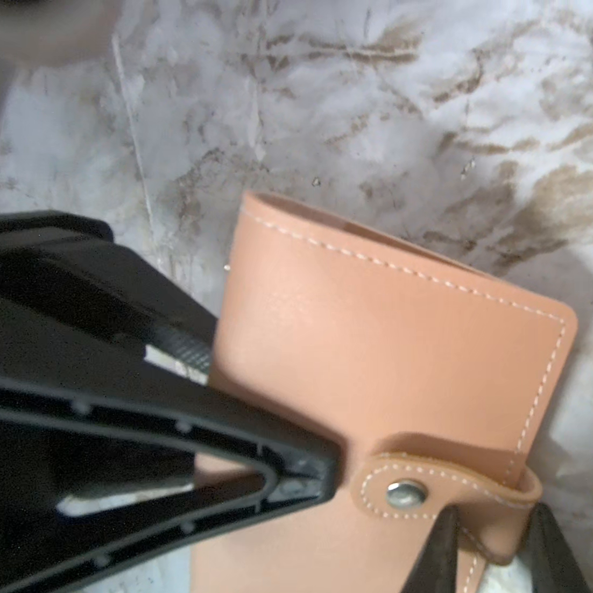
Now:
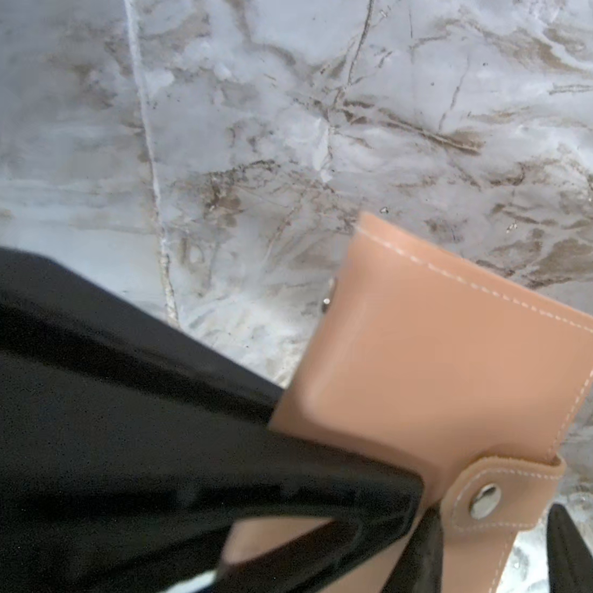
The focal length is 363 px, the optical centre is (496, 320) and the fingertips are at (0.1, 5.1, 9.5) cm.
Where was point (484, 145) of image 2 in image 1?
[422, 38]
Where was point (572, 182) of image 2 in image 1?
[563, 54]
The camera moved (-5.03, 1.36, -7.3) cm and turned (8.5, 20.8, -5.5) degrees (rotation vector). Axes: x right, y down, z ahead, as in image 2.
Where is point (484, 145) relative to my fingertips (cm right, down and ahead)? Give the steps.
In image 1: (422, 38)
Lens distortion: small
With the camera's turn undone = (422, 38) rotated by (-8.5, -20.8, 5.5) degrees = (311, 74)
Parallax in x = 311 - 484 = -173 px
Pixels from centre = 311 - 496 = -185 px
Depth = (focal length * move right - pixels from centre * move ahead) / parallax = (363 * (-5.03) - (-185) * (-7.3)) / (-173) = (-1825.89 - 1350.5) / (-173) = -3176.39 / (-173) = 18.4 cm
Right of the camera: about -0.6 cm
Down from the camera: about -8.3 cm
From the fingertips = (right, down, depth) - fingertips = (-0.6, -8.3, 18.4) - (0.1, 5.1, 9.5) = (-0.7, -13.4, 8.9) cm
Would the fingertips close on that exact spot? no
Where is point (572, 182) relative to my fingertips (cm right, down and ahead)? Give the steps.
In image 1: (563, 54)
Lens distortion: small
With the camera's turn undone = (563, 54) rotated by (-8.5, -20.8, 5.5) degrees = (450, 132)
Parallax in x = 450 - 572 = -122 px
Pixels from centre = 450 - 496 = -46 px
Depth = (focal length * move right - pixels from centre * move ahead) / parallax = (363 * (-5.03) - (-46) * (-7.3)) / (-122) = (-1825.89 - 335.8) / (-122) = -2161.69 / (-122) = 17.7 cm
Right of the camera: about 3.7 cm
Down from the camera: about -6.4 cm
From the fingertips = (right, down, depth) - fingertips = (3.7, -6.4, 17.7) - (0.1, 5.1, 9.5) = (3.6, -11.5, 8.2) cm
Would the fingertips close on that exact spot? no
